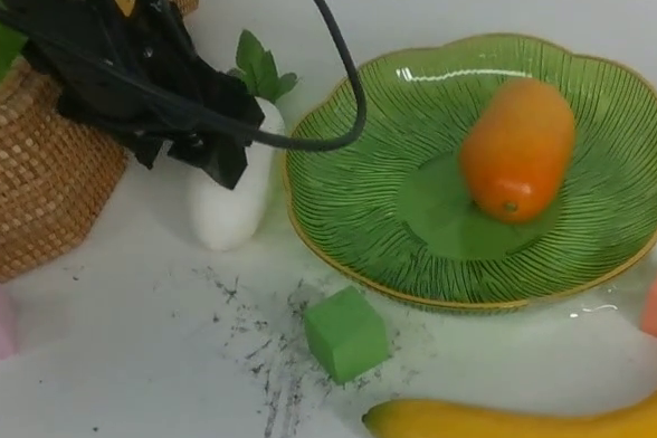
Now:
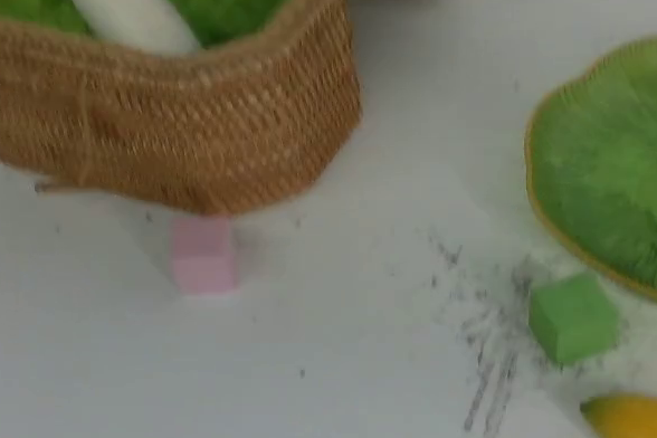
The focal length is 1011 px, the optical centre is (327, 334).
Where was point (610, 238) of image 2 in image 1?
[373, 252]
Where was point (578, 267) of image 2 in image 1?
[345, 284]
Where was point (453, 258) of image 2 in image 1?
[231, 293]
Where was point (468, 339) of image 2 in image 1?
[254, 370]
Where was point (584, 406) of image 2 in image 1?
[365, 417]
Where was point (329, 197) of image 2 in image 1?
[101, 246]
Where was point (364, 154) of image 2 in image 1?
[132, 199]
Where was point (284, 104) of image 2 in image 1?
[38, 162]
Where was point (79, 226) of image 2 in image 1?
out of view
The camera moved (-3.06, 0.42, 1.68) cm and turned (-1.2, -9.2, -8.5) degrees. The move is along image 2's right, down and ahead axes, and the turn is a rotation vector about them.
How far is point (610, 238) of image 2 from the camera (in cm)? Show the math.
In image 1: (373, 252)
Lens distortion: small
Without the rotation = (373, 252) rotated by (1.2, 9.2, 8.5) degrees = (552, 249)
Shift in x = 552 - 610 = -58 px
Pixels from centre = 552 - 327 = 225 px
Depth = (focal length * move right - pixels from centre * move ahead) / shift = (1011 * (-3.06) - 225 * 1.68) / (-58) = (-3093.66 - 378) / (-58) = -3471.66 / (-58) = 59.9 cm
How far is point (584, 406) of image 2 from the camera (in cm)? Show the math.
In image 1: (365, 417)
Lens distortion: small
Without the rotation = (365, 417) rotated by (1.2, 9.2, 8.5) degrees = (518, 414)
Shift in x = 518 - 584 = -66 px
Pixels from centre = 518 - 327 = 191 px
Depth = (focal length * move right - pixels from centre * move ahead) / shift = (1011 * (-3.06) - 191 * 1.68) / (-66) = (-3093.66 - 320.88) / (-66) = -3414.54 / (-66) = 51.7 cm
